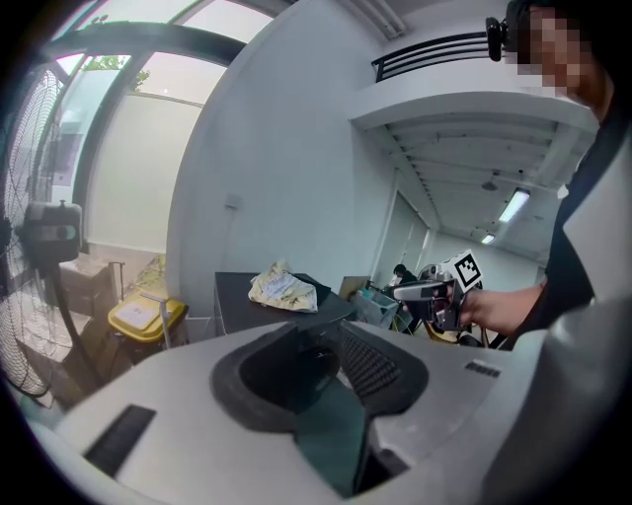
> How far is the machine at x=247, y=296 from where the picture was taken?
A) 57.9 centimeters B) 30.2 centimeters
A
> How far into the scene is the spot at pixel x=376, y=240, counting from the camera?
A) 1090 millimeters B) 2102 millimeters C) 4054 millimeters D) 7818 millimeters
B
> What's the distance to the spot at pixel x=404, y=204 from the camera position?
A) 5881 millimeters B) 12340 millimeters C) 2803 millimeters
C
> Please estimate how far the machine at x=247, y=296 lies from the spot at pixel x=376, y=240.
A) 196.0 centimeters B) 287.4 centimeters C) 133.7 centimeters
A
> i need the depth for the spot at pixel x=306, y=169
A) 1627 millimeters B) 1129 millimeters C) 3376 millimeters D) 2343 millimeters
B
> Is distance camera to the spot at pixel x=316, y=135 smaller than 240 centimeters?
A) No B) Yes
B
